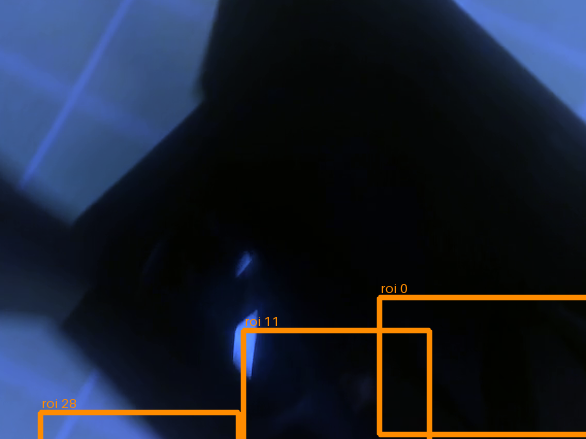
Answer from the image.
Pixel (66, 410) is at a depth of 191 mm.
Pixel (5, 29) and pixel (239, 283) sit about 123 mm from each other.
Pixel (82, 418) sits 190 mm from the camera.
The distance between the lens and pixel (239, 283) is 179 mm.
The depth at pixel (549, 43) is 194 mm.
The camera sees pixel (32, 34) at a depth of 217 mm.
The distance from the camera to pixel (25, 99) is 212 mm.
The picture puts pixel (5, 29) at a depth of 218 mm.
